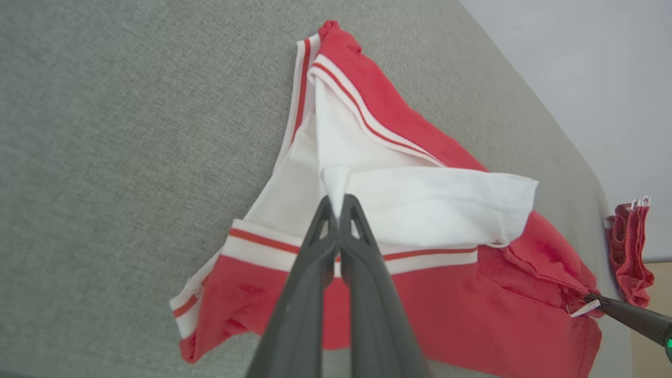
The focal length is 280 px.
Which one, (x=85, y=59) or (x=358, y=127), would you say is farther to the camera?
(x=358, y=127)

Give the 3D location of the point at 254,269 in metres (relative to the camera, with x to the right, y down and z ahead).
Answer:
(-0.036, 0.035, 0.126)

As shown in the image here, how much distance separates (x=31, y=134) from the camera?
3.85 inches

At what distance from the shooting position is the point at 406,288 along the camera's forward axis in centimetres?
17.5

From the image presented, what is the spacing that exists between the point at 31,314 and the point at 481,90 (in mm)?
343

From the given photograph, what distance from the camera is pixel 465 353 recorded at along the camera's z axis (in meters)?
0.201

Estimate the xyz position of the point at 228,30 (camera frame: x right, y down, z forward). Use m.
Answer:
(-0.057, -0.084, 0.143)

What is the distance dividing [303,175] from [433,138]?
102mm

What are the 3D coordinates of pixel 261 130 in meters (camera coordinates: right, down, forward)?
(-0.039, -0.031, 0.145)

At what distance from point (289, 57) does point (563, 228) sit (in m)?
0.351

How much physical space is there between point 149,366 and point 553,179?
0.417 metres

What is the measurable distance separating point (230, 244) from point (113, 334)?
0.174ft

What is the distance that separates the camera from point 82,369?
0.330 ft

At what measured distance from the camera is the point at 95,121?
109 millimetres

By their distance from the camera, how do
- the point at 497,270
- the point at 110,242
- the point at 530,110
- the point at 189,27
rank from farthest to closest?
the point at 530,110, the point at 497,270, the point at 189,27, the point at 110,242

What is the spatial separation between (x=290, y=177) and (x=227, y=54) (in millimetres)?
72

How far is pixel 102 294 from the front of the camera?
4.18 inches

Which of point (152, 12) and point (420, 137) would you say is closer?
point (152, 12)

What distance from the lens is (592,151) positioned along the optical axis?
2.317 ft

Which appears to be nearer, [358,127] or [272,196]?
[272,196]

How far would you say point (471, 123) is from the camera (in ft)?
0.810

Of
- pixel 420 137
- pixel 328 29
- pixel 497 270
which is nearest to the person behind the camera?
pixel 328 29

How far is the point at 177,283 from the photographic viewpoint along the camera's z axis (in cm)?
11.9
